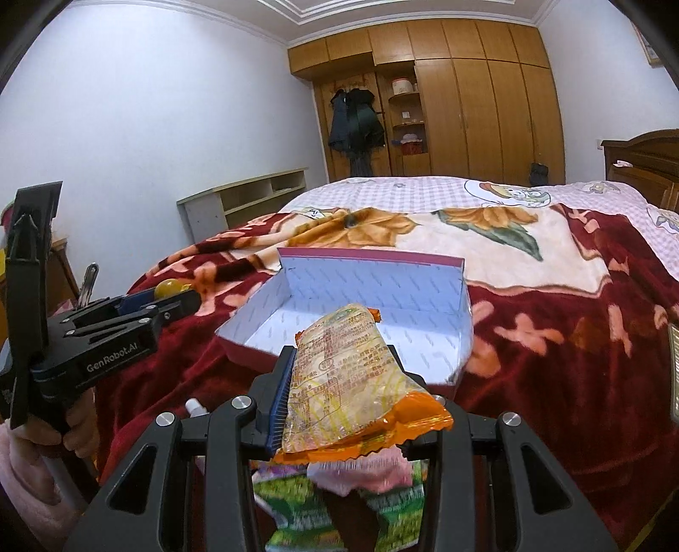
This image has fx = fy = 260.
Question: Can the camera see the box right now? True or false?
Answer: true

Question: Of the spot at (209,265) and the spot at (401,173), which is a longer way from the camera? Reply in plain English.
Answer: Between the spot at (209,265) and the spot at (401,173), the more distant from the lens is the spot at (401,173).

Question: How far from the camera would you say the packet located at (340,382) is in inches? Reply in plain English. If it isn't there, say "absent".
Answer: The scene depth at the packet located at (340,382) is 3.2 inches.

